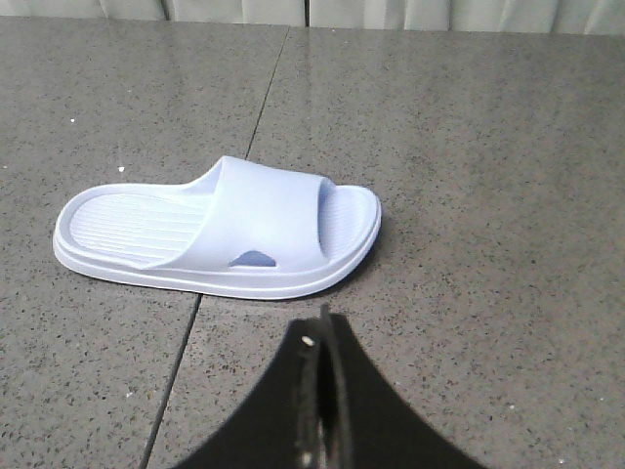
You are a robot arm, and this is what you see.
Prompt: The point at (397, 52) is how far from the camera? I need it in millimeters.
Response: The depth is 610mm.

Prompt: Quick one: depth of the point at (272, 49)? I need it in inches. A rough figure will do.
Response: I'd estimate 24in.

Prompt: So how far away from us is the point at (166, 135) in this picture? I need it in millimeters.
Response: The depth is 482mm.

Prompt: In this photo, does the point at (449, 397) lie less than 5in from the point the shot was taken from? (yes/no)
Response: no

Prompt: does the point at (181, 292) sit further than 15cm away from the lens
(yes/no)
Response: yes

